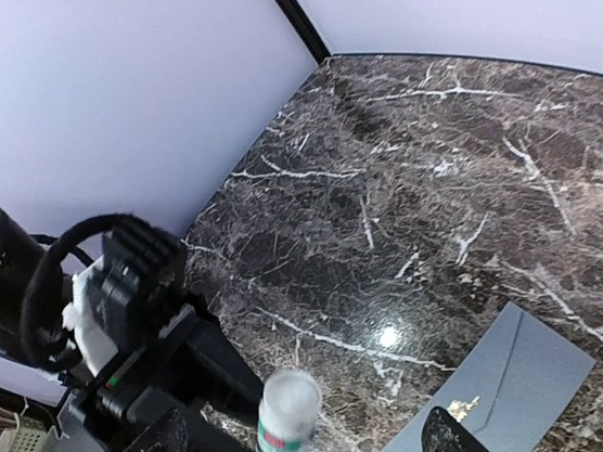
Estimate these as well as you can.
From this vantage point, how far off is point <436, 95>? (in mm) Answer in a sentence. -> It's roughly 536 millimetres from the lens.
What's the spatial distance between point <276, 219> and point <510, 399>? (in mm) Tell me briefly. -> ~406 millimetres
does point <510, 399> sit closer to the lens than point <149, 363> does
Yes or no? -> No
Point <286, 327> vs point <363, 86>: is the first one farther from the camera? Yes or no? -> No
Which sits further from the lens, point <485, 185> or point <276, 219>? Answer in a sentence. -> That would be point <276, 219>.
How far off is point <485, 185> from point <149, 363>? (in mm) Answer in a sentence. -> That's roughly 402 millimetres.
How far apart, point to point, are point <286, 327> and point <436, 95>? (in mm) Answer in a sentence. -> It comes to 413 millimetres.
